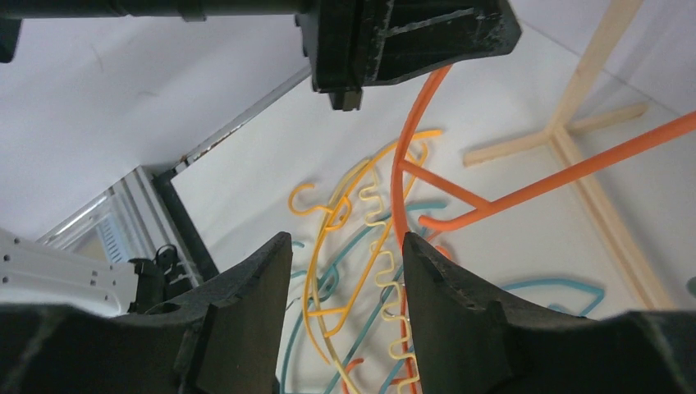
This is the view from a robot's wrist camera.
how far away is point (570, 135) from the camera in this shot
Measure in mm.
546 mm
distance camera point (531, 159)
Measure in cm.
54.5 cm
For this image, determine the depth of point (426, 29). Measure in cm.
14.1 cm
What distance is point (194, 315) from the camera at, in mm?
65 mm
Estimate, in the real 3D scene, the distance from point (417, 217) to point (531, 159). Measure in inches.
7.8 in
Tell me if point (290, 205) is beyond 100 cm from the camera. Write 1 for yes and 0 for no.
0
